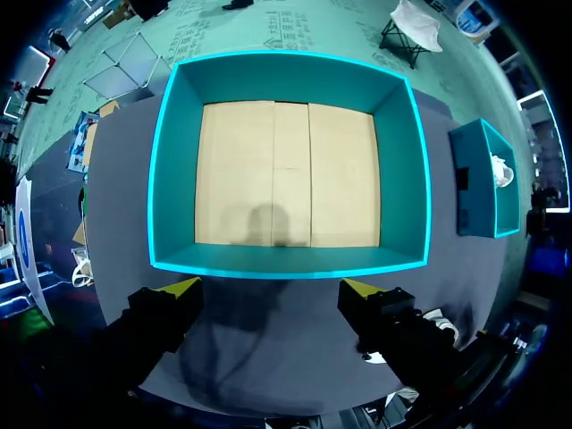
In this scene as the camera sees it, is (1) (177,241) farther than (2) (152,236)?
Yes

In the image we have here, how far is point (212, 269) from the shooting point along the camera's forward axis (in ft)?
0.64

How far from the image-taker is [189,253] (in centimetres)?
24.8

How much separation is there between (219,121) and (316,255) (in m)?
0.30

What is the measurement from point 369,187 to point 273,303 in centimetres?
29.1

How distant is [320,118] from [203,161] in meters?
0.24

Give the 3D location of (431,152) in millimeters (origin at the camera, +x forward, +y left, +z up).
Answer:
(346, -385, 156)

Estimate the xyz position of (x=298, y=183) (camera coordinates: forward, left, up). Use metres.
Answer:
(0.329, -0.033, 0.053)

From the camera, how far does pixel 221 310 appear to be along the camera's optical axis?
13.17 inches

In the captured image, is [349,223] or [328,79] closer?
[328,79]

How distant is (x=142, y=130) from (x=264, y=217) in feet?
1.16

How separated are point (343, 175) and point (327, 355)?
0.41m

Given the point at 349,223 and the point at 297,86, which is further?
the point at 349,223

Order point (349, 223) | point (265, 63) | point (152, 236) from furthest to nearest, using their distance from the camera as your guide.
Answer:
point (349, 223), point (265, 63), point (152, 236)

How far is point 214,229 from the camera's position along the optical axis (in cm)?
32.4

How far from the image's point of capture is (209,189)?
32.3 centimetres

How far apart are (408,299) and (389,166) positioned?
0.31 m

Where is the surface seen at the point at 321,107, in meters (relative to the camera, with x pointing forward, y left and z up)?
(0.326, -0.083, 0.210)

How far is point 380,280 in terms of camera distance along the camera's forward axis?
1.134 feet

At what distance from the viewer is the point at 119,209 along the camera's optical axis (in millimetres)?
323

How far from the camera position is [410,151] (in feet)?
0.76

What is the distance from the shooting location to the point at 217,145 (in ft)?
1.06

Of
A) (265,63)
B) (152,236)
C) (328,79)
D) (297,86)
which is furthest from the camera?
(297,86)
